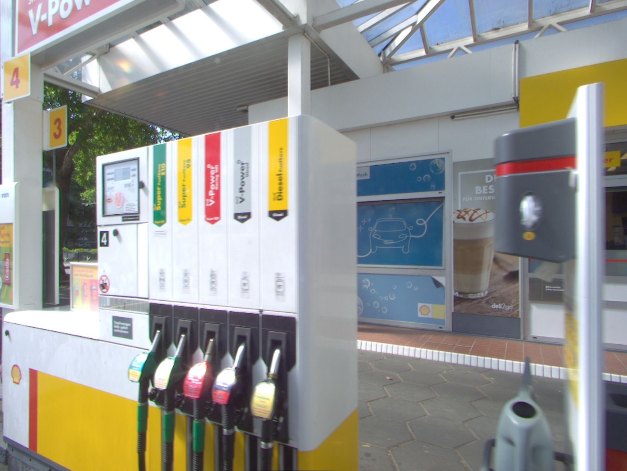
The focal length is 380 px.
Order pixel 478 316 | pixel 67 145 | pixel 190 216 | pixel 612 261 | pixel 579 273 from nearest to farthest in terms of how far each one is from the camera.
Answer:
pixel 612 261 → pixel 190 216 → pixel 67 145 → pixel 579 273 → pixel 478 316

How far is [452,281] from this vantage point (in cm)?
627

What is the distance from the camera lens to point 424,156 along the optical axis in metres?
6.52

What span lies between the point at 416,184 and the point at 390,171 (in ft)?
1.65

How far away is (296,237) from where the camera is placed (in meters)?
1.66

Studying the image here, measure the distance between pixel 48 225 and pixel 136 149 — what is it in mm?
1715

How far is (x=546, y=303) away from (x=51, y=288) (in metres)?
6.09

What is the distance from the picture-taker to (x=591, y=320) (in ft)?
17.8

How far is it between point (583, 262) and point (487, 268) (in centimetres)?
118

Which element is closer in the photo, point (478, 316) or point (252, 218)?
point (252, 218)

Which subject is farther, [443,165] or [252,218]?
[443,165]

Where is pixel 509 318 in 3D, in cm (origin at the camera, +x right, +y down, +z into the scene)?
(289, 118, 589)

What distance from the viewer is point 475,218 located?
6.15 metres

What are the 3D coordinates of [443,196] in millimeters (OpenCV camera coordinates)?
(2090, -606, 6364)

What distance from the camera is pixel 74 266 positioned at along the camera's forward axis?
2.51m

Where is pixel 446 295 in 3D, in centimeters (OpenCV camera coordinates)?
(213, 93, 632)

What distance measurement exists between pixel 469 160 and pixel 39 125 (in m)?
5.66

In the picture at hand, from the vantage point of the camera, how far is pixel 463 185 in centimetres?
625

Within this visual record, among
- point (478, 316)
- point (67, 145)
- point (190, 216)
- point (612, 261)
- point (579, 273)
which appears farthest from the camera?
point (478, 316)

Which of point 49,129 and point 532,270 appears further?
point 532,270

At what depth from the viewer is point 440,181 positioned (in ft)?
21.0

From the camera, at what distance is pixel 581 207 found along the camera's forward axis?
9.77 m

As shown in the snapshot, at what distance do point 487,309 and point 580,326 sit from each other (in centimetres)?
114
